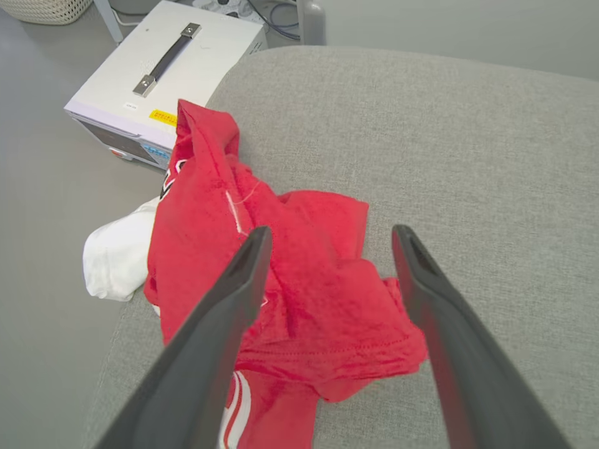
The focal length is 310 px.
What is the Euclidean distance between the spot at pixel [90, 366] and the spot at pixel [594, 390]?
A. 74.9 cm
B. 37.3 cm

A

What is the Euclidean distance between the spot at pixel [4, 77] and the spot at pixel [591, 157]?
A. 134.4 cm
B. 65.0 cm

A

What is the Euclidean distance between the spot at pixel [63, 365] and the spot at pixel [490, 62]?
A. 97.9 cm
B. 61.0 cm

A

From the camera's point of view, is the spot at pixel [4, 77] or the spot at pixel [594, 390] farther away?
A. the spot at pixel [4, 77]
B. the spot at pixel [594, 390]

A

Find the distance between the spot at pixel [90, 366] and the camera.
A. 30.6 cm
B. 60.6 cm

B

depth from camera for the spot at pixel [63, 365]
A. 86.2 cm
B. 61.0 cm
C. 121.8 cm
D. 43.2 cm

B

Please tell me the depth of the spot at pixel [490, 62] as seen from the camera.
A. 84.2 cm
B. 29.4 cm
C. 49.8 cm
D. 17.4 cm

C

